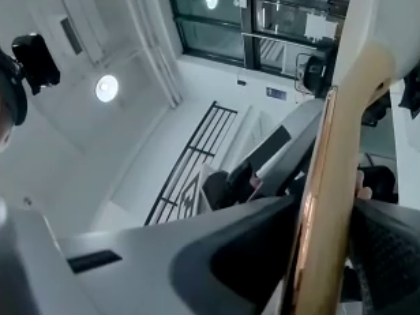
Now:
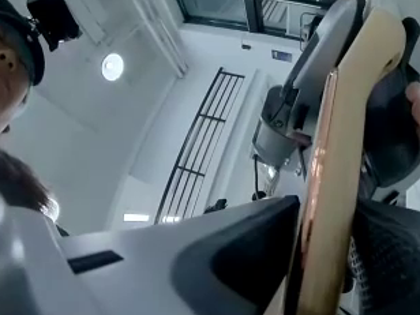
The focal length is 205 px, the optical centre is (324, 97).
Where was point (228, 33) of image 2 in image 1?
[225, 68]
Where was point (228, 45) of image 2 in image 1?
[224, 80]
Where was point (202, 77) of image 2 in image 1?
[195, 109]
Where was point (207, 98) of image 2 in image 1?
[198, 131]
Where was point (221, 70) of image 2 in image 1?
[215, 103]
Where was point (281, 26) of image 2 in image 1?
[277, 65]
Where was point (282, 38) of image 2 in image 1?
[278, 77]
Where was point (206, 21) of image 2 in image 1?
[204, 54]
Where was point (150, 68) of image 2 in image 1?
[144, 95]
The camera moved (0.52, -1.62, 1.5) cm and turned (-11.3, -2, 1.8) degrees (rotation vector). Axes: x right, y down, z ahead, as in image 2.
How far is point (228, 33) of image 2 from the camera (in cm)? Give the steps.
In image 1: (225, 68)
Lens distortion: too large to triangulate
Depth by eye ≈ 407.8 cm
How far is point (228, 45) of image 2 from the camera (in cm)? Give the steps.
In image 1: (224, 80)
Lens distortion: too large to triangulate
Depth by eye ≈ 425.2 cm
